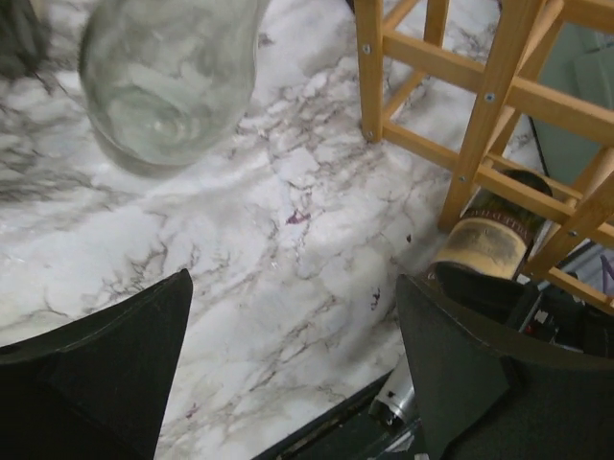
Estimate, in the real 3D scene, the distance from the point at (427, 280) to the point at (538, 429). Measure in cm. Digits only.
28.5

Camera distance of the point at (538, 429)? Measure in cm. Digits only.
6.1

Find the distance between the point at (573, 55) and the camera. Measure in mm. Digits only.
441

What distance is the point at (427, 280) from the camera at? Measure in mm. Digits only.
338

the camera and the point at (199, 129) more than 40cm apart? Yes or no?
No.

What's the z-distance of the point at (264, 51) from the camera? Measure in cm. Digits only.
35.2

